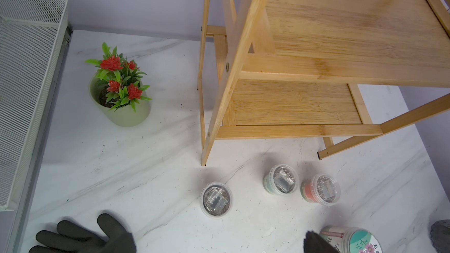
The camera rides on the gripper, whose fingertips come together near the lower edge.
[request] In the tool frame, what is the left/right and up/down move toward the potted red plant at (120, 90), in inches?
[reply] 7.3 to the left, 1.0 up
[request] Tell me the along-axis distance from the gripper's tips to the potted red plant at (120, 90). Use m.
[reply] 0.264
